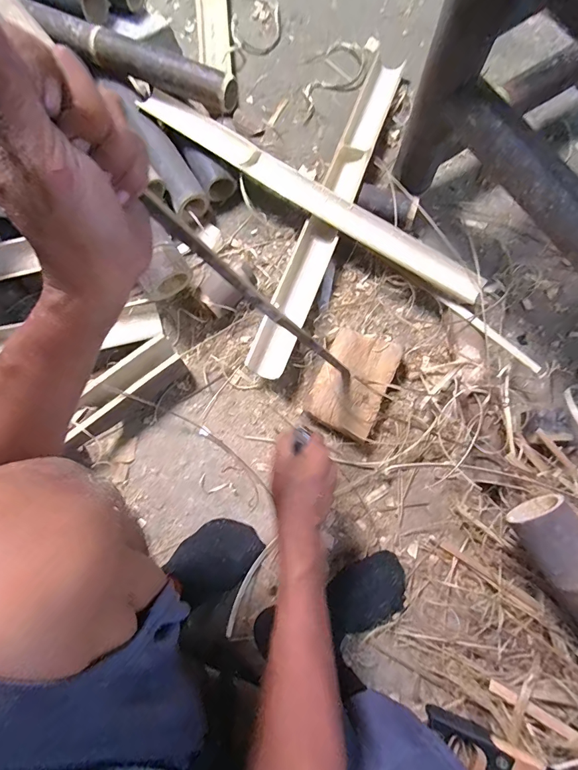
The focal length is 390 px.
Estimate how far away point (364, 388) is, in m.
0.631
